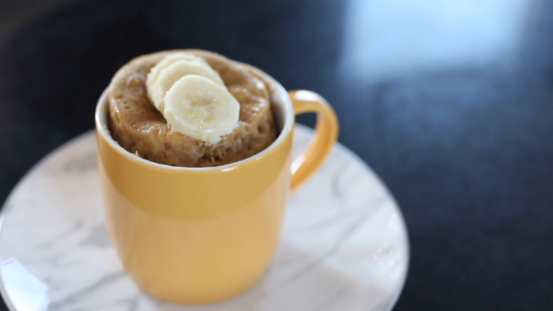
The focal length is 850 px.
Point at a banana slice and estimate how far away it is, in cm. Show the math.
Position in the image: (201, 108)
Endpoints: (166, 95), (237, 123)
Span in pixels = sqrt((237 - 166)^2 + (123 - 95)^2) = 76 px
Physical span: about 3.1 cm
Distance = focal length * physical span / span in pixels = 850 * 3.1 / 76 = 34.7 cm
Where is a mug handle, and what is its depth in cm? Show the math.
Position in the image: (320, 136)
Endpoints: (294, 190), (317, 94)
Span in pixels = sqrt((317 - 294)^2 + (190 - 94)^2) = 99 px
Physical span: about 4.9 cm
Distance = focal length * physical span / span in pixels = 850 * 4.9 / 99 = 42.1 cm
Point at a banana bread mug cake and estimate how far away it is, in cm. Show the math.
Position in the image: (201, 170)
Endpoints: (180, 303), (218, 56)
Span in pixels = sqrt((218 - 180)^2 + (303 - 56)^2) = 250 px
Physical span: about 10.4 cm
Distance = focal length * physical span / span in pixels = 850 * 10.4 / 250 = 35.4 cm
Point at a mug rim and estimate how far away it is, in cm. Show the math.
Position in the image: (275, 97)
Endpoints: (105, 139), (293, 117)
Span in pixels = sqrt((293 - 105)^2 + (139 - 117)^2) = 189 px
Physical span: about 8.1 cm
Distance = focal length * physical span / span in pixels = 850 * 8.1 / 189 = 36.4 cm
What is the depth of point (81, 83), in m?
0.558
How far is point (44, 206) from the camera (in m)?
0.420
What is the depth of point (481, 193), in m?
0.492
